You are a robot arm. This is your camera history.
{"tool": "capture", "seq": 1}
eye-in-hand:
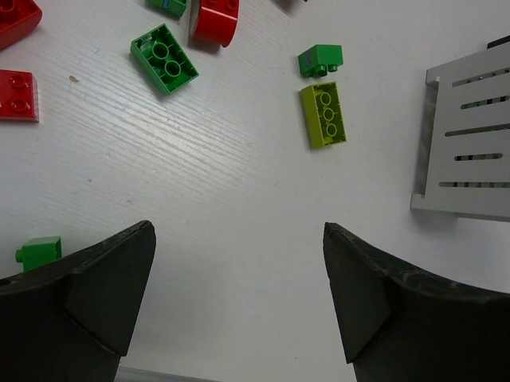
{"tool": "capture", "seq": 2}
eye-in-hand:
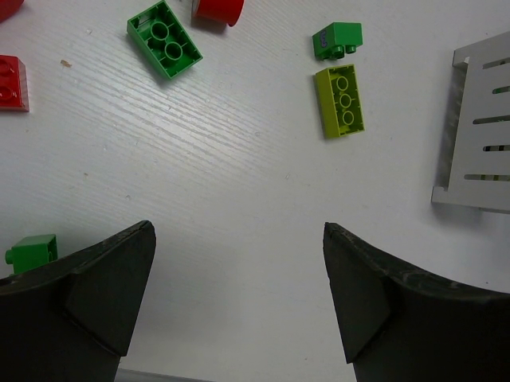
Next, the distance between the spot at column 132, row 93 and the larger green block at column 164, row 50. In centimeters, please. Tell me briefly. I get 4 cm.
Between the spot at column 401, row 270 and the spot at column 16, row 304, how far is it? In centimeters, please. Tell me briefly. Somewhere around 9 cm.
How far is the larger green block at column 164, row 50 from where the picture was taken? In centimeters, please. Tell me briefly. Roughly 23 cm from the viewpoint.
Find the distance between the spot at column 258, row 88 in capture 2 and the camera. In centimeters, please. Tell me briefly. About 28 cm.
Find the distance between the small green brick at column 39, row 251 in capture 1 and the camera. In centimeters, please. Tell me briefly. That's 21 cm.
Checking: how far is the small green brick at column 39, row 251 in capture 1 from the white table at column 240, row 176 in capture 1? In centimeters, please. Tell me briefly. Around 17 cm, point to point.
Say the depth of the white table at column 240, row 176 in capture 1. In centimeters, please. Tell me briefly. Estimated at 30 cm.
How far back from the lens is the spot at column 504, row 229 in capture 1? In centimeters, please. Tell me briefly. Estimated at 51 cm.
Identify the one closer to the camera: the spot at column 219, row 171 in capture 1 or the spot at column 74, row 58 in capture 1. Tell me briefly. The spot at column 74, row 58 in capture 1 is closer.
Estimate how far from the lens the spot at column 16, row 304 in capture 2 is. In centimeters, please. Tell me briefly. I'd say 6 cm.
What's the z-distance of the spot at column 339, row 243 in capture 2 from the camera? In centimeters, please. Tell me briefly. Depth: 12 cm.
